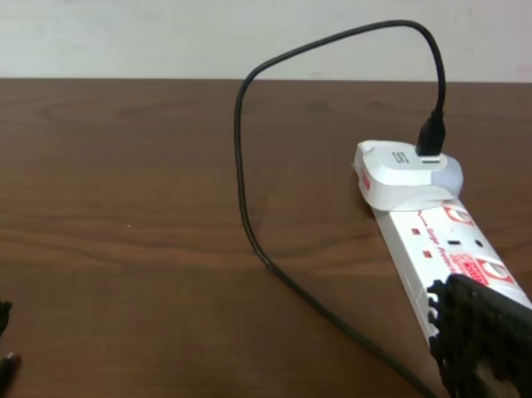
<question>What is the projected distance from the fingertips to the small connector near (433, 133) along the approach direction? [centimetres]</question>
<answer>23.7 centimetres</answer>
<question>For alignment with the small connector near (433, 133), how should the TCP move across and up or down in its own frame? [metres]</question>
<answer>right: 0.168 metres; down: 0.047 metres</answer>
